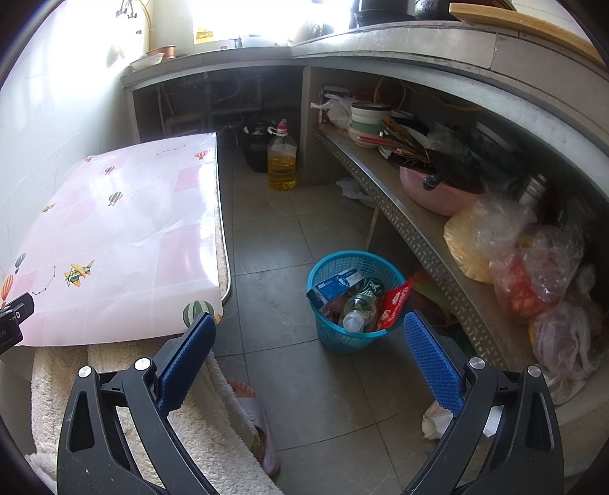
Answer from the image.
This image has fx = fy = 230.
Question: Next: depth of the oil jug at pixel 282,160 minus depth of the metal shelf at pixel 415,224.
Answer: ~0.643 m

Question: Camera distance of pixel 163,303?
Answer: ~0.186 m

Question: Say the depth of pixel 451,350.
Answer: ~0.074 m

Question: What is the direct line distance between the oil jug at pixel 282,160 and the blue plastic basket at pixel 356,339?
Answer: ~0.959 m

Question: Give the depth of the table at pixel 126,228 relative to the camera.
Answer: ~0.259 m

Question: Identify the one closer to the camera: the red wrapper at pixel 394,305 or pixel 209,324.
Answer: pixel 209,324

